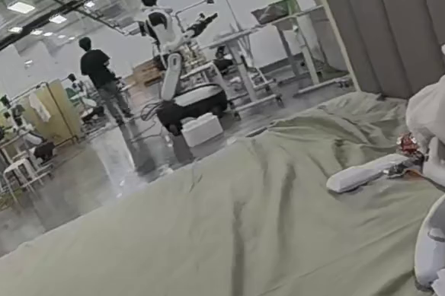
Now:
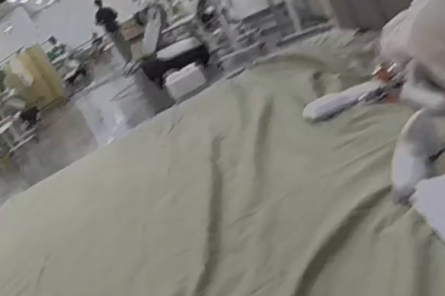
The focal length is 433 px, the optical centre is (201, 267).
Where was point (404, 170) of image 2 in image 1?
[426, 257]
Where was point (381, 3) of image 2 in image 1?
[404, 69]
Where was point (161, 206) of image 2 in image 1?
[181, 271]
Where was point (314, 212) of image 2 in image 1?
[336, 294]
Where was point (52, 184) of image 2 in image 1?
[70, 232]
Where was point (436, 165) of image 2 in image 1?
out of view
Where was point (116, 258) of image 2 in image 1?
out of view
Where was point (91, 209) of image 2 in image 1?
[110, 265]
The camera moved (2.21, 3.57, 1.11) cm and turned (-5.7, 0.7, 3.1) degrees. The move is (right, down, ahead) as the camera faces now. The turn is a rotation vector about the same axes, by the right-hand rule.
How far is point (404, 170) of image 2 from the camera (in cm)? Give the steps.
Match in image 1: (426, 257)
Lens distortion: too large to triangulate
Depth by eye: about 42.4 cm
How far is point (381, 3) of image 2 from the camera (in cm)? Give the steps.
Match in image 1: (404, 69)
Lens distortion: too large to triangulate
Depth by eye: about 78.3 cm
